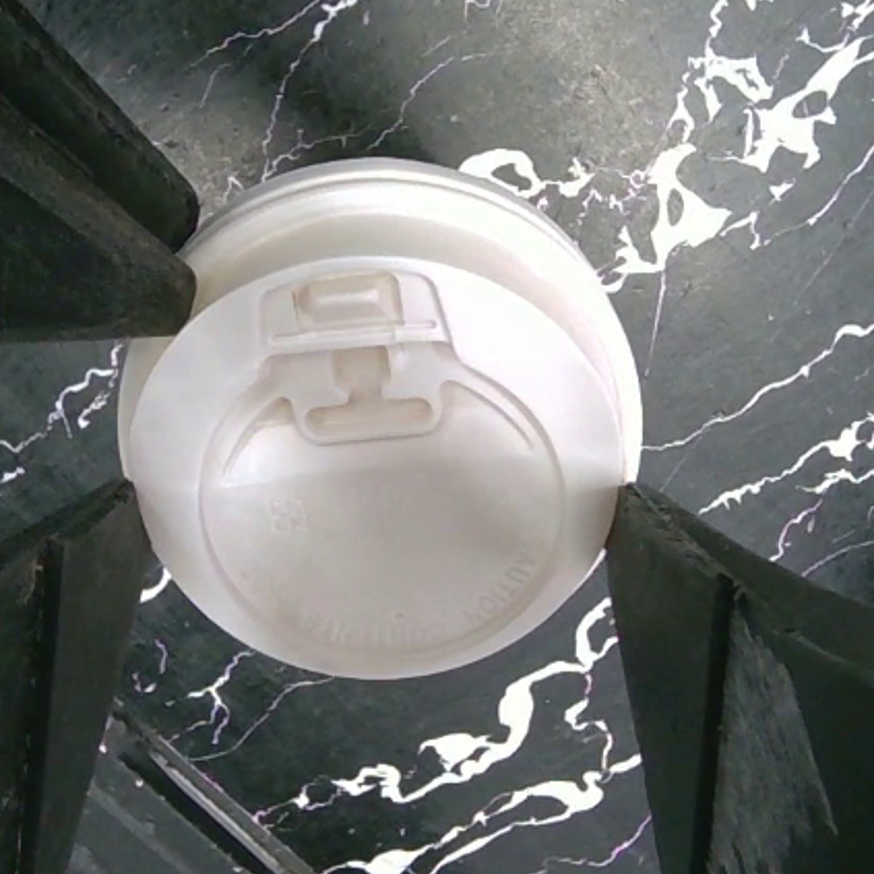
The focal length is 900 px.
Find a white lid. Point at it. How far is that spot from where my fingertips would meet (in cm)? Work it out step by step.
Where the fingertips would meet: pixel (371, 499), depth ≈ 14.9 cm
White lid: pixel (370, 437), depth ≈ 13.7 cm
Ahead = object depth - fingertip depth = 13.7 - 14.9 = -1.2 cm
Right of the fingertips ≈ 0.1 cm
Down from the fingertips ≈ -1.1 cm
Straight-line distance = √(ahead² + right² + down²) = √((-1.2)² + 0.1² + (-1.1)²) = 1.6 cm
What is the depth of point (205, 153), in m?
0.238
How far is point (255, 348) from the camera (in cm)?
12.7
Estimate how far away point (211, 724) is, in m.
0.311
